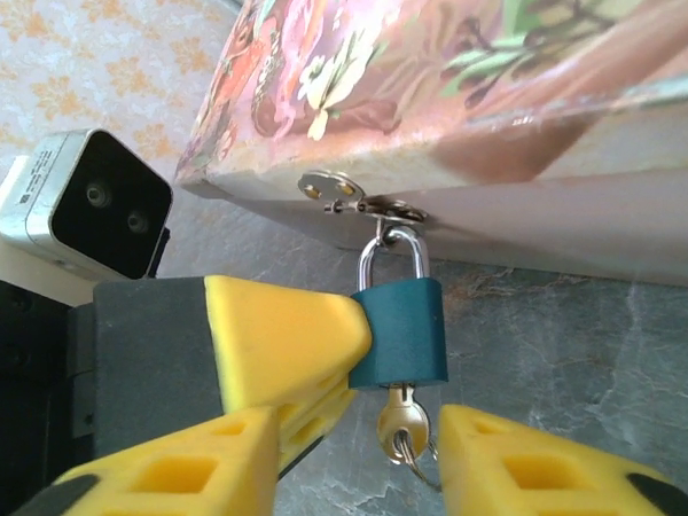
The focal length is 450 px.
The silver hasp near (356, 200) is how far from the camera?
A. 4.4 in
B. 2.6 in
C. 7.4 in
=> A
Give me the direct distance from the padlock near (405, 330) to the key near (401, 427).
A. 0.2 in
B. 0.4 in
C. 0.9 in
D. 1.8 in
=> C
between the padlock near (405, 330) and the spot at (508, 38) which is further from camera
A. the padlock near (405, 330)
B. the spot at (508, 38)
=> A
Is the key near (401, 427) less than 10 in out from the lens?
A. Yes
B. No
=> A
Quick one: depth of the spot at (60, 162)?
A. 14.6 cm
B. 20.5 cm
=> A
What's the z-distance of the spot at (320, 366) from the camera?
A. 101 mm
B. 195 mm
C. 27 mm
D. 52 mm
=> A
